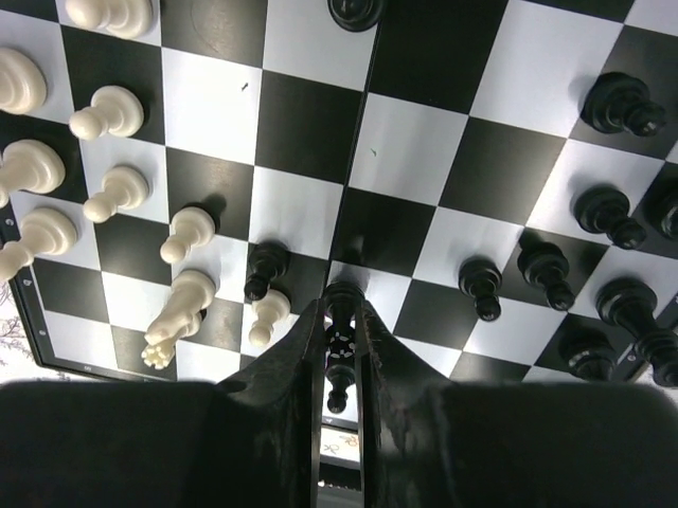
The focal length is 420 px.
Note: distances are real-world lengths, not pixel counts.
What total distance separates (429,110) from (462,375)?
118 millimetres

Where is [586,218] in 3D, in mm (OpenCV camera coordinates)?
(79, -13, 134)

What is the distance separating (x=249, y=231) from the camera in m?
0.158

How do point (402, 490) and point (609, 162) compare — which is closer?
point (402, 490)

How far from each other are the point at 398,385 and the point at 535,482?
48mm

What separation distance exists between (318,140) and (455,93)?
0.146 feet

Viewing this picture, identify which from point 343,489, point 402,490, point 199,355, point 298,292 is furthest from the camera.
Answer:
point 343,489

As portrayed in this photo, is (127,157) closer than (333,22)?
No

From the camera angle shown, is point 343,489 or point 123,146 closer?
point 123,146

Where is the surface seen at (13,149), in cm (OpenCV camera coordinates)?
(-11.4, -3.8, 14.1)

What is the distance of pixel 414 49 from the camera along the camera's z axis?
11.8 centimetres

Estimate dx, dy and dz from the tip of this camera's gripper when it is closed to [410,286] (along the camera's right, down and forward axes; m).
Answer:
(0.028, -0.008, 0.014)

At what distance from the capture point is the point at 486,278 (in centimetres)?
15.0

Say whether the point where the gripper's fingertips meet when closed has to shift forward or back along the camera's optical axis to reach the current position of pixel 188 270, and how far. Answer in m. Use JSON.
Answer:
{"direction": "forward", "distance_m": 0.022}

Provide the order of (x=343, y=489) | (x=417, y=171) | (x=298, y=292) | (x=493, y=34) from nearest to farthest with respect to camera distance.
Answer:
(x=493, y=34)
(x=417, y=171)
(x=298, y=292)
(x=343, y=489)

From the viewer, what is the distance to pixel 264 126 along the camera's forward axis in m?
0.135

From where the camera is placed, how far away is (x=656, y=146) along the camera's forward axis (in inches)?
4.94

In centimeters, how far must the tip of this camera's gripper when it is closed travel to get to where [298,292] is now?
2.8

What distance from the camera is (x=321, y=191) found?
14.5cm

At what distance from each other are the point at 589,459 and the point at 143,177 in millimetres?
156

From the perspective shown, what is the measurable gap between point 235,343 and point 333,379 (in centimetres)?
4.9

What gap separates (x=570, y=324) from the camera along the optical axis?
165 millimetres

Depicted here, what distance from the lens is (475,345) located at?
0.580ft

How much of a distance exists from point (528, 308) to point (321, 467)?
0.189m

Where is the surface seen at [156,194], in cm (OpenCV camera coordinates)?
(-6.9, -2.4, 15.3)

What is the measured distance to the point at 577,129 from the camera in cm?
12.5

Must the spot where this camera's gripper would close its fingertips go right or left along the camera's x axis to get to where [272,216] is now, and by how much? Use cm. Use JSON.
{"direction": "left", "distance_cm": 2.4}
